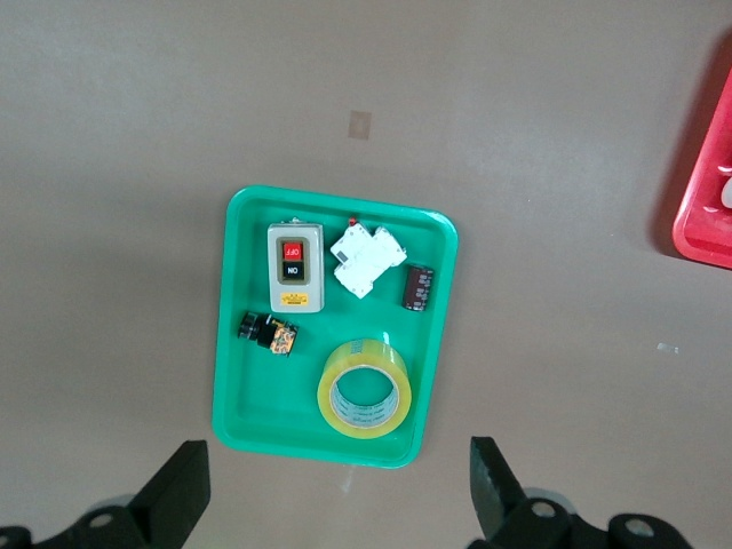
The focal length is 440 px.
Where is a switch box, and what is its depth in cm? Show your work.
Location: (293, 243)
Opposite edges: (268, 267), (323, 266)
Apparent size = sqrt((323 - 268)^2 + (267 - 266)^2) = 55 px
True size: about 6.0 cm
Depth = focal length * true size / apparent size = 440 * 6.0 / 55 = 48.0 cm
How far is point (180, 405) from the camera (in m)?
0.578
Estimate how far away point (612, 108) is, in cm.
49.4
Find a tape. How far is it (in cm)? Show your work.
Location: (357, 420)
Opposite edges: (364, 340), (364, 438)
Apparent size = 438 - 340 = 98 px
True size: about 11.8 cm
Depth = focal length * true size / apparent size = 440 * 11.8 / 98 = 53.0 cm
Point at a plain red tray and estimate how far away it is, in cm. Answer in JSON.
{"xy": [702, 225], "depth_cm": 51.9}
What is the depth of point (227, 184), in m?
0.514
